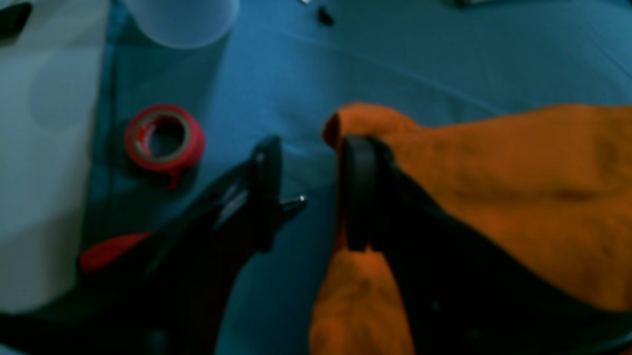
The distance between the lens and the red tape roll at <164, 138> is 19.4 centimetres.
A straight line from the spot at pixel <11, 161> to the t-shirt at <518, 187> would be 35.6 centimetres long.
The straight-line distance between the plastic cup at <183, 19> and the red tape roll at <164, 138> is 8.7 centimetres.
